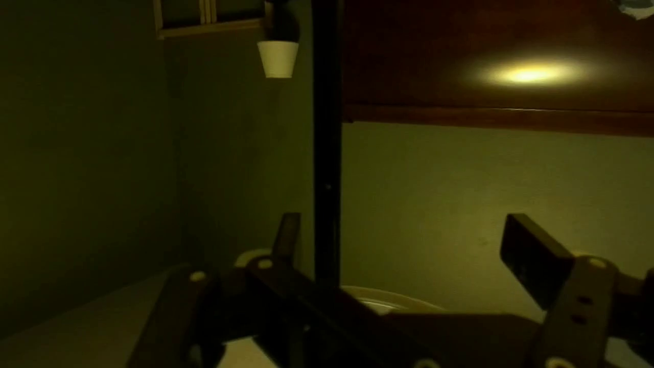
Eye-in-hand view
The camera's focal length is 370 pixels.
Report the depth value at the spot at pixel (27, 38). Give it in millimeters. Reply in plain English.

The distance between the lens and the spot at pixel (27, 38) is 2029 millimeters.

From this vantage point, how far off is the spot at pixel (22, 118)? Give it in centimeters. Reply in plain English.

The camera is separated from the spot at pixel (22, 118) by 207.1 centimeters.

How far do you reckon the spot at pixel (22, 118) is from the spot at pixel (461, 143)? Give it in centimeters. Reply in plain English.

Between the spot at pixel (22, 118) and the spot at pixel (461, 143), the distance is 232.6 centimeters.

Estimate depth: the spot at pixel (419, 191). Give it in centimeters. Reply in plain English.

From the lens, the spot at pixel (419, 191) is about 186.2 centimeters away.

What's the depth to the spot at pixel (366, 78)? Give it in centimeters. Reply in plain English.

From the viewpoint of this photo, the spot at pixel (366, 78) is 168.5 centimeters away.

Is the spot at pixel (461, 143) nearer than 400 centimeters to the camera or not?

yes

